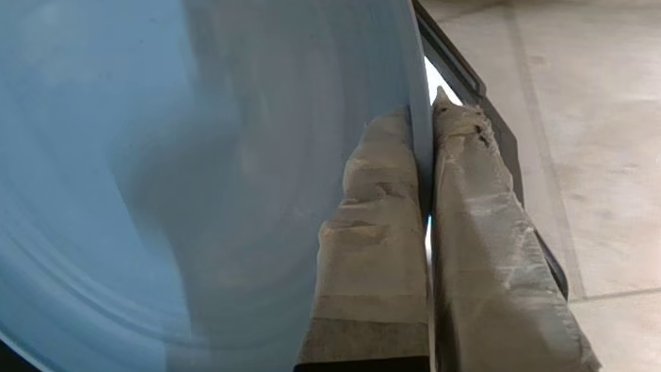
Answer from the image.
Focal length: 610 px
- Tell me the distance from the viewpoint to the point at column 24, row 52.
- Roughly 18.2 cm.
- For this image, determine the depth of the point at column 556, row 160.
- Roughly 62.2 cm.
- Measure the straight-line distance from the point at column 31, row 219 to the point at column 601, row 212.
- Roughly 55.8 cm.
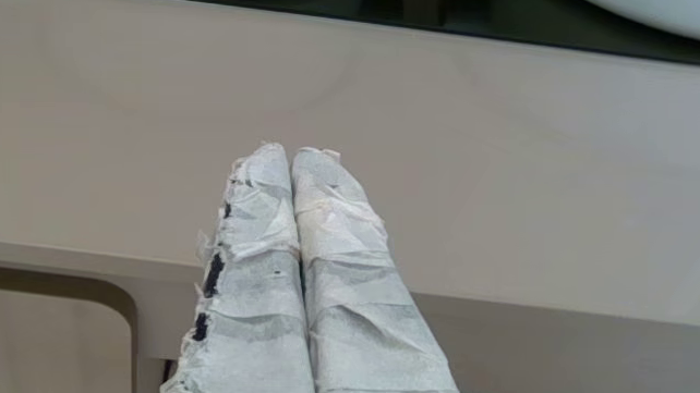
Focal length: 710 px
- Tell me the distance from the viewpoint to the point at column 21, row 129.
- Roughly 38.5 cm.
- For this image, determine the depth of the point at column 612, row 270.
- Roughly 40.5 cm.
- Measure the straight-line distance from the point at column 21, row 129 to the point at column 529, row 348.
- Roughly 31.0 cm.
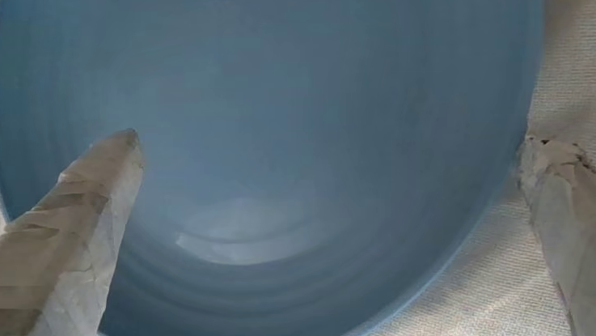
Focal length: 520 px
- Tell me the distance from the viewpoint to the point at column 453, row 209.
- Roughly 13.3 cm.
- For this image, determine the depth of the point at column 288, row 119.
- Roughly 15.9 cm.
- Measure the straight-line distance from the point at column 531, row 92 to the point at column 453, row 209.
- Roughly 3.4 cm.
